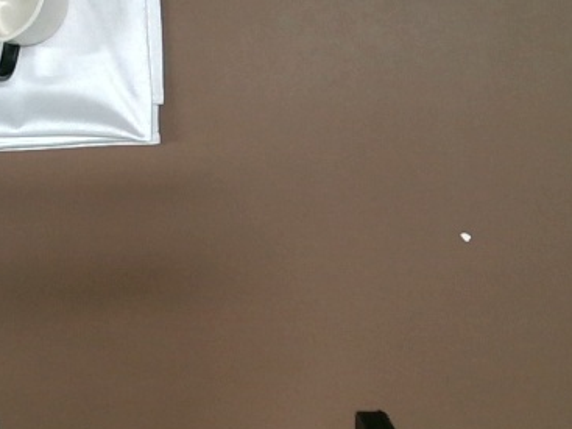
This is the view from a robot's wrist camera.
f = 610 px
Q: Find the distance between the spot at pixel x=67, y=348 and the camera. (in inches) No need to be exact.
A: roughly 24 in
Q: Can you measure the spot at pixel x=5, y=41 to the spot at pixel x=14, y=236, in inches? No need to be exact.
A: roughly 8 in
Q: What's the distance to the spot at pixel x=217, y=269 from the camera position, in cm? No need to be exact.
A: roughly 61 cm
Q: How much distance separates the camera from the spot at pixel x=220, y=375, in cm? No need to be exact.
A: roughly 63 cm
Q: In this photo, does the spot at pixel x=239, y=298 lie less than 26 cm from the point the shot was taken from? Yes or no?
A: no
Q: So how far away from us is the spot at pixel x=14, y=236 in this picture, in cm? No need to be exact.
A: roughly 59 cm
